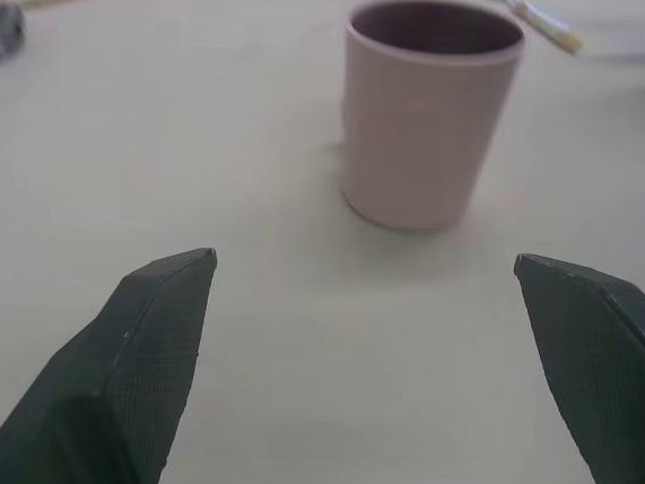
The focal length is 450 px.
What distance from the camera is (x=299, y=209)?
0.764 feet

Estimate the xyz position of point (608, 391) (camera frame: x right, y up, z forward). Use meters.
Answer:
(0.045, -0.024, 0.068)

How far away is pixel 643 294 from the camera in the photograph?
70 millimetres

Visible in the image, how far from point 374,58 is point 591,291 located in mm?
132

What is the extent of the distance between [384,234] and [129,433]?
172mm

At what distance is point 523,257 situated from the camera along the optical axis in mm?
98

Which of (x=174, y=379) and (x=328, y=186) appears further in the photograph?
(x=328, y=186)

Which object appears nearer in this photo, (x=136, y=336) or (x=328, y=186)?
(x=136, y=336)

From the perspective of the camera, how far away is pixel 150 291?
0.234ft

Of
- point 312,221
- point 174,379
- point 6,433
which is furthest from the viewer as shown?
point 312,221

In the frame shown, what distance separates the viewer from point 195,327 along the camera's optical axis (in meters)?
0.09

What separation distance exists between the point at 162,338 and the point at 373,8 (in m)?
0.19

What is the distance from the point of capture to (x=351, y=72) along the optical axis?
192mm

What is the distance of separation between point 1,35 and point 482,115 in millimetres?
384

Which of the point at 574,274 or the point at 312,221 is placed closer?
the point at 574,274

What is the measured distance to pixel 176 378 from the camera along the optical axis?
3.06 inches

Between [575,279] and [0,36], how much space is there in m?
0.45

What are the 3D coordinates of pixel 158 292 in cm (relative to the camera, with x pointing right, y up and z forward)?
(-2.6, -0.8, 7.2)

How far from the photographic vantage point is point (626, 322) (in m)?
0.07

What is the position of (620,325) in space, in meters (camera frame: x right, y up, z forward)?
(0.045, -0.013, 0.066)

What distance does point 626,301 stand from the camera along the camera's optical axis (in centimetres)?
6.8

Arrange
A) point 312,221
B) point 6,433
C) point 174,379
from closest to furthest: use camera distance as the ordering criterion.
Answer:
point 6,433 < point 174,379 < point 312,221
